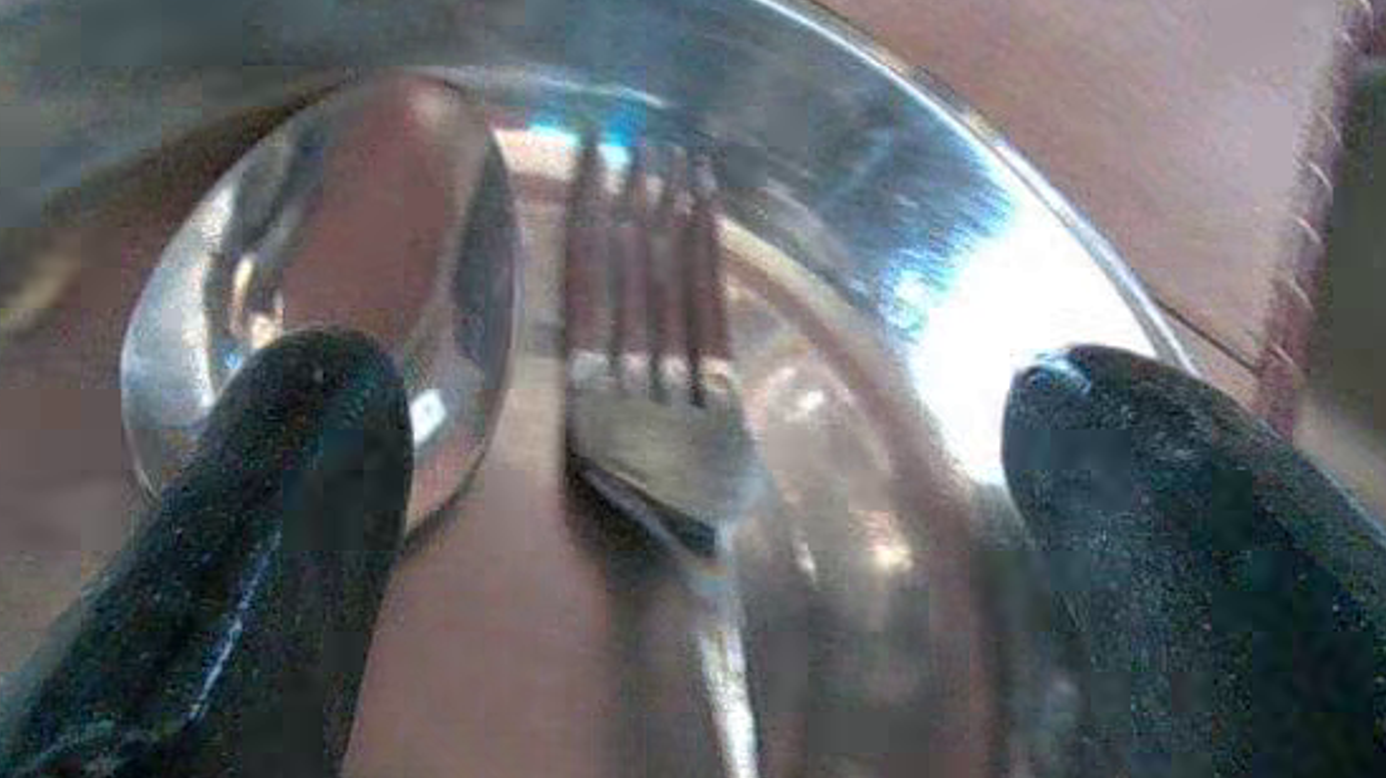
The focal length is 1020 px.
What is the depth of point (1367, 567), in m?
0.065
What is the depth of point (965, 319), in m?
0.154
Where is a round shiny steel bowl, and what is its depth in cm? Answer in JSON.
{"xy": [44, 102], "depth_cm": 12.1}
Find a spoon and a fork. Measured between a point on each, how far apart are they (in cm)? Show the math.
Spoon: pixel (369, 221), depth: about 13.1 cm
Fork: pixel (660, 443), depth: about 13.7 cm
Difference in the image plane: about 4.7 cm
Depth difference = 13.7 - 13.1 = 0.6 cm
Distance = sqrt(difference in the image plane^2 + depth difference^2) = sqrt(4.7^2 + 0.6^2) = 4.7 cm
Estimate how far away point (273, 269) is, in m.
0.123
